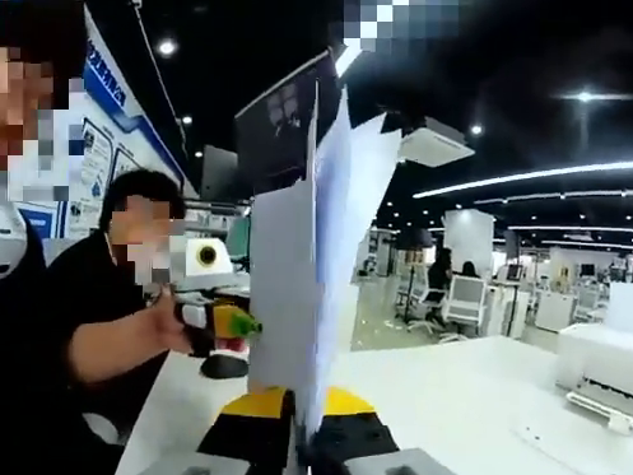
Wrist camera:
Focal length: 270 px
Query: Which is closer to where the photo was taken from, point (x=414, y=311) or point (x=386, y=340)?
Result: point (x=386, y=340)
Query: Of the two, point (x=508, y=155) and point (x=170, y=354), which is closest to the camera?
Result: point (x=170, y=354)
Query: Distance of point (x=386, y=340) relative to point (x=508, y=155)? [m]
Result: 3.25 metres
